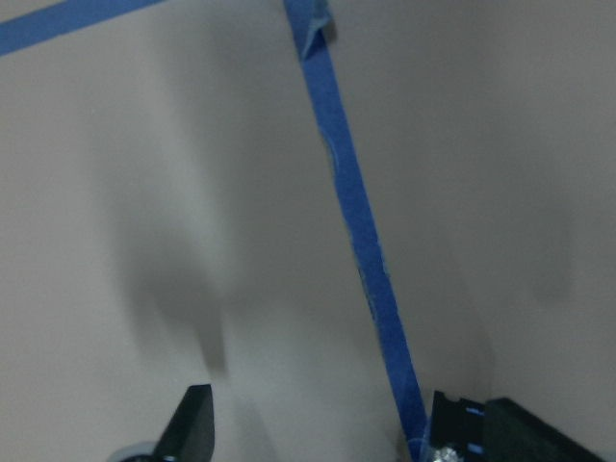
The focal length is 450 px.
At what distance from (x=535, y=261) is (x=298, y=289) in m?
0.086

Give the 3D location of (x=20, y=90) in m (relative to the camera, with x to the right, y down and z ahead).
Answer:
(-0.101, -0.049, 0.155)

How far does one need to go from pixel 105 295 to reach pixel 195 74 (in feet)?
0.285

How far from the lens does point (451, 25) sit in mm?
148

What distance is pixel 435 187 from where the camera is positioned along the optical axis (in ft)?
0.513

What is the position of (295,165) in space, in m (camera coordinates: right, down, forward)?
(-0.005, -0.024, 0.156)

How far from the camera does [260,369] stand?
169mm

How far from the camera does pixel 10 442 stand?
0.177 m

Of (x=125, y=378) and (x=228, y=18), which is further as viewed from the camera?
(x=125, y=378)

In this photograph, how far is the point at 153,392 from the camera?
17.2 cm

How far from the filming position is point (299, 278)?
6.42 inches

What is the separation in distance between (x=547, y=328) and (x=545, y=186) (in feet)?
0.172

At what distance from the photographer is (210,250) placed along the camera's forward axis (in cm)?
16.2

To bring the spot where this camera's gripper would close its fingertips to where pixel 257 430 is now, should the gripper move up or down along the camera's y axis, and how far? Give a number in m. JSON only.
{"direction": "down", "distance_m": 0.019}

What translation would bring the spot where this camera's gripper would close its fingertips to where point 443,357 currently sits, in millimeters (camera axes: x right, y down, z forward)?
(37, -11, 6)

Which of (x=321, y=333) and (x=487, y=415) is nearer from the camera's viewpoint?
(x=487, y=415)

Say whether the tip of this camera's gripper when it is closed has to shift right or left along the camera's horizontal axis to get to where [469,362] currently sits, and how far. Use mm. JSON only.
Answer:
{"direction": "right", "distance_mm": 47}

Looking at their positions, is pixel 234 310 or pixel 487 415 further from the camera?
pixel 234 310

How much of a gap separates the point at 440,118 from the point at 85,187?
0.418 feet

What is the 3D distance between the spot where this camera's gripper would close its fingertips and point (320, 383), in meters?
0.013

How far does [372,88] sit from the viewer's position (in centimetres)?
15.2

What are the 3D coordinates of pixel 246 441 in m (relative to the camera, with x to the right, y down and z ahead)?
(-0.025, 0.081, 0.174)

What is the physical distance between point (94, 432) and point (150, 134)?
118mm

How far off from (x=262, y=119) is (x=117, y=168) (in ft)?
0.178

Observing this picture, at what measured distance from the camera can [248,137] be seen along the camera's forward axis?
15.5cm
